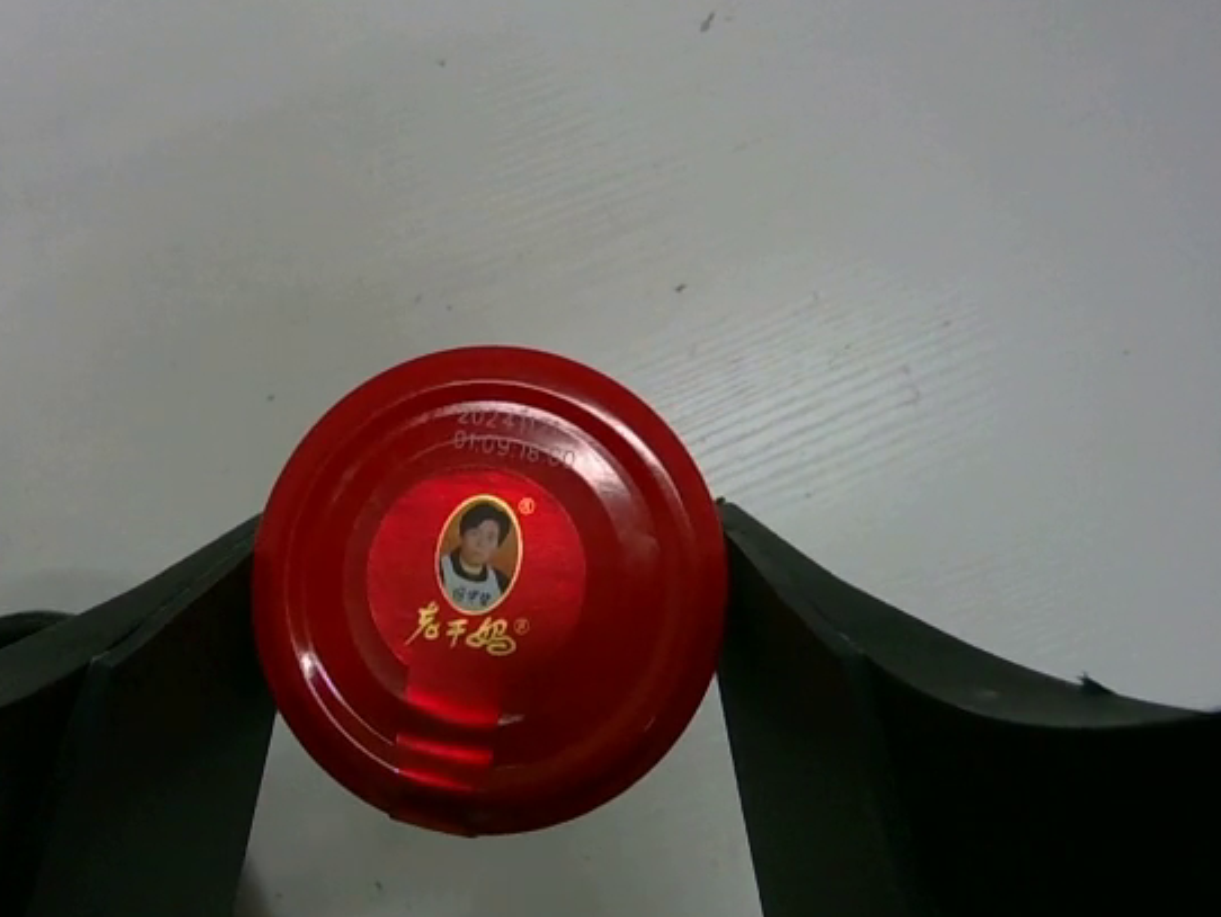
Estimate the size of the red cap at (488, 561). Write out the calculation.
Physical size ≈ 6.1 cm
Edge pixels: (488, 348), (488, 832)
Size in pixels = 832 - 348 = 484 px
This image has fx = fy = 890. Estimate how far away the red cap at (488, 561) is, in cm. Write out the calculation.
Depth = focal length · physical size / size in pixels = 890 · 6.1 / 484 = 11.2 cm
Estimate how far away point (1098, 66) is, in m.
0.272
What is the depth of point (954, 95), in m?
0.273
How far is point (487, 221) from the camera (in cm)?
27.5
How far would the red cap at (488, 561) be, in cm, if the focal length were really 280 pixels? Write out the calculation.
Depth = focal length · physical size / size in pixels = 280 · 6.1 / 484 = 3.5 cm
